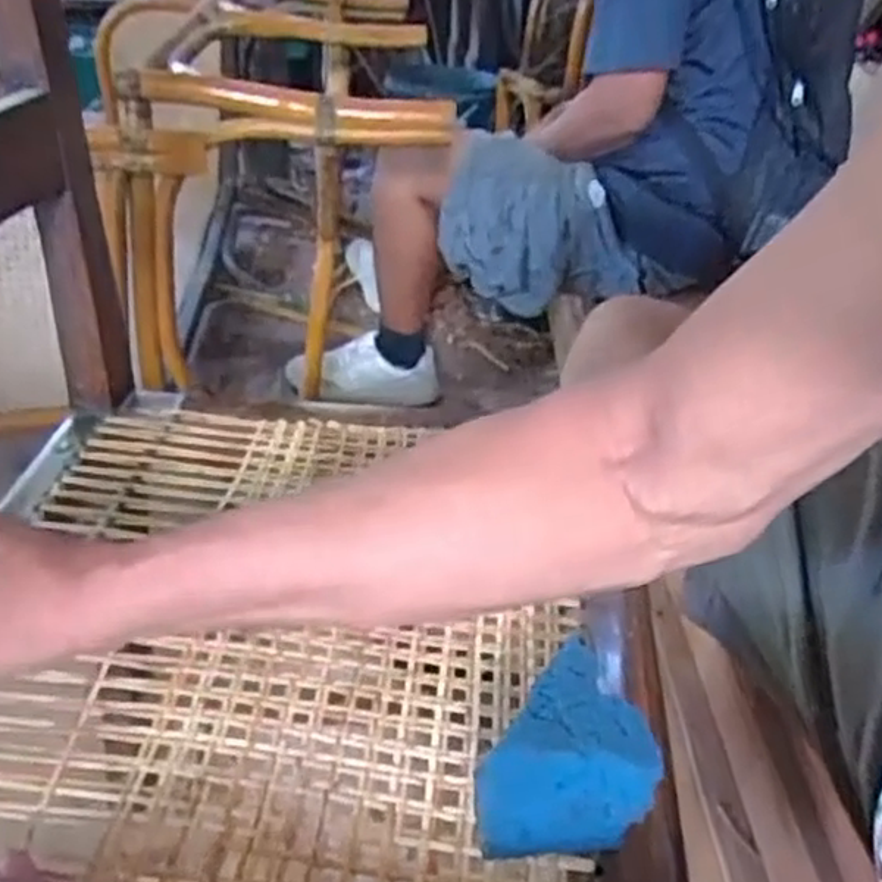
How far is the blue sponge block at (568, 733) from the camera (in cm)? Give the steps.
Endpoints: (578, 633), (577, 855)
True size ≈ 9.7 cm
Size in the image = √((578 - 577)² + (855 - 633)²) = 222 px
Focal length ≈ 960 px
Depth = focal length × true size / size in the image = 960 × 9.7 / 222 = 41.9 cm
